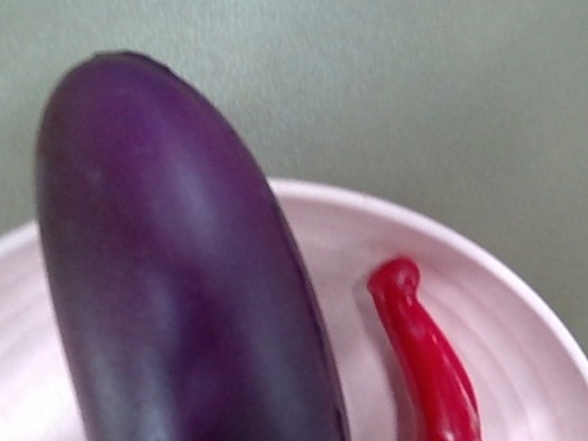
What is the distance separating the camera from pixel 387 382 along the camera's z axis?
0.158 meters

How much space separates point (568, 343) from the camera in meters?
0.139

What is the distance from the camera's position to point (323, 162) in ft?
0.507

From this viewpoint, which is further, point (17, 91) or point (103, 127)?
point (17, 91)

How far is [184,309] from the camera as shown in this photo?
0.091m

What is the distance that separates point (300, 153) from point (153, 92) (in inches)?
2.27

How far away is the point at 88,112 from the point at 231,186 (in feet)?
0.086

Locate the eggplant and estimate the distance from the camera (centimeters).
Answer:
(203, 391), 9.0 centimeters

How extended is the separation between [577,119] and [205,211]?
0.117 m

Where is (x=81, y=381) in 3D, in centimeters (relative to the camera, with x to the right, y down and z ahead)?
(-3.5, 2.6, 9.7)

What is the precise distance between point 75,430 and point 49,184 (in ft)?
0.245

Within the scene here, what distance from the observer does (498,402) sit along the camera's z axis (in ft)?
0.518

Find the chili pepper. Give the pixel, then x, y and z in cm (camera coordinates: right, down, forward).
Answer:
(437,415), at (3.6, 4.9, 14.9)

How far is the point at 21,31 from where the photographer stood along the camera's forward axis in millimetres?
141

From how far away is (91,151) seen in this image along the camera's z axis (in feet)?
0.316

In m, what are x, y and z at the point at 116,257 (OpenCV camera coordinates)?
(-0.027, 0.006, 0.093)

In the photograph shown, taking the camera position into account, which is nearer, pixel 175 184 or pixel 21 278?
pixel 175 184

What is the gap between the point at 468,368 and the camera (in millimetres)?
157
